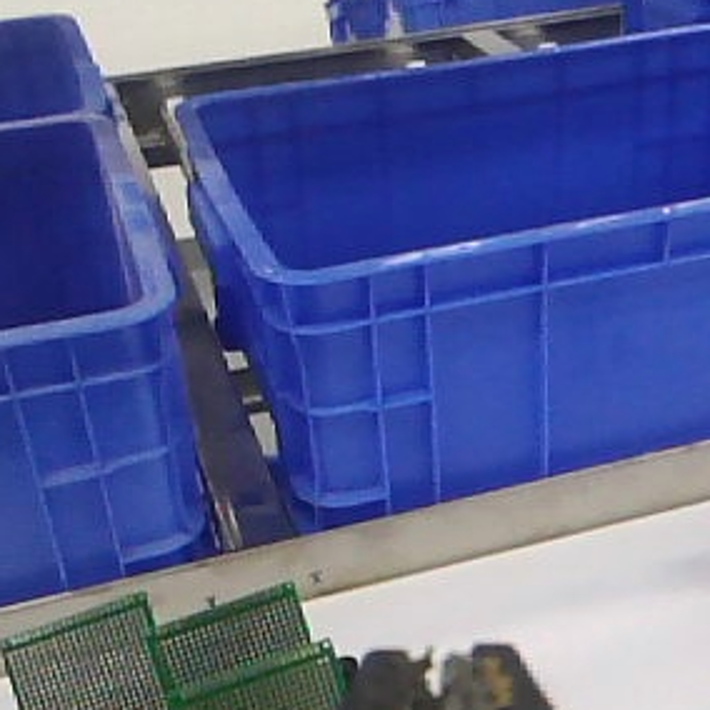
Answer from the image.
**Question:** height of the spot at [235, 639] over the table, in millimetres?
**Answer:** Approx. 88 mm

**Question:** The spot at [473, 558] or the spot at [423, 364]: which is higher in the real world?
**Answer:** The spot at [423, 364]

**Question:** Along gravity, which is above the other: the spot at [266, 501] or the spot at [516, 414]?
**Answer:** The spot at [516, 414]

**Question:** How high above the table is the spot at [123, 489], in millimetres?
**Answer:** Approx. 82 mm

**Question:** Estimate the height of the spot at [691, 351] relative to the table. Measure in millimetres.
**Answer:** Approx. 86 mm

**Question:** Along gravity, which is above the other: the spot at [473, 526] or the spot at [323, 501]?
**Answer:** The spot at [323, 501]

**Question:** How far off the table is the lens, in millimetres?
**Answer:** Approx. 343 mm

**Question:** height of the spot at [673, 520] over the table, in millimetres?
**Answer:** Approx. 0 mm

